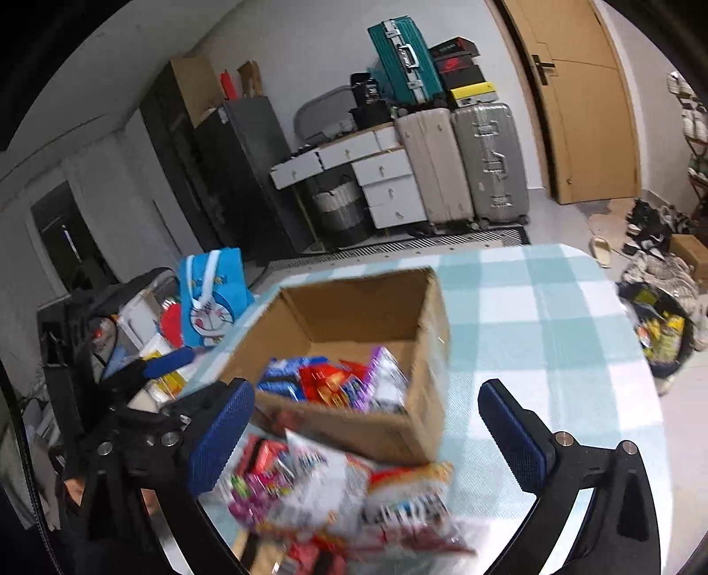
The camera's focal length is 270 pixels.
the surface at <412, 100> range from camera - 4 feet
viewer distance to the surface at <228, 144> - 6 feet
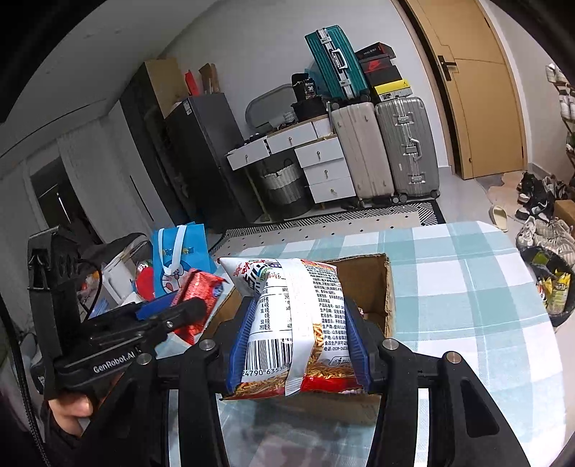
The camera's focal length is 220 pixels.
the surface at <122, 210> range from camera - 8 feet
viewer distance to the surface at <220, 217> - 8 feet
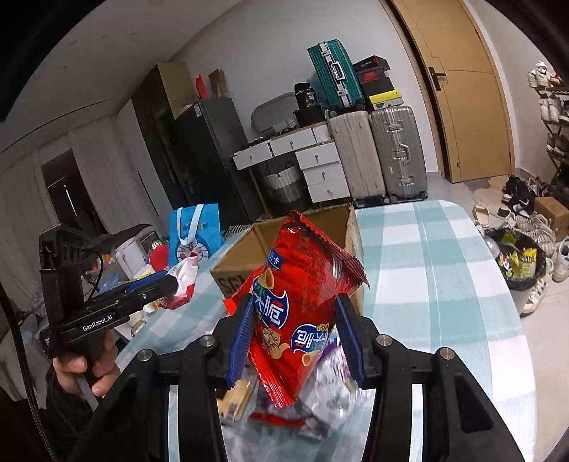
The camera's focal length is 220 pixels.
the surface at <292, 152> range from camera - 7 feet
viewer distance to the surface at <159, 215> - 10 feet
